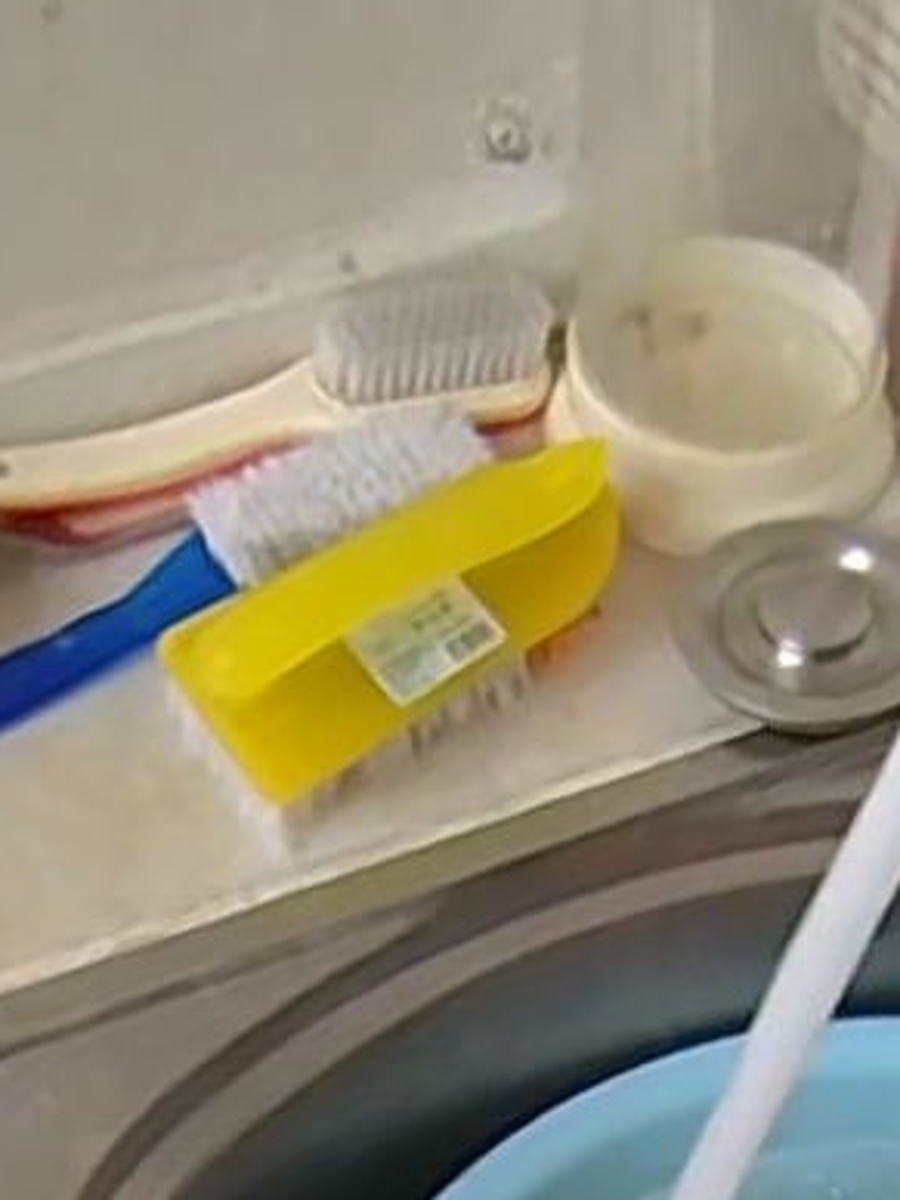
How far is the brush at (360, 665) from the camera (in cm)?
56.3
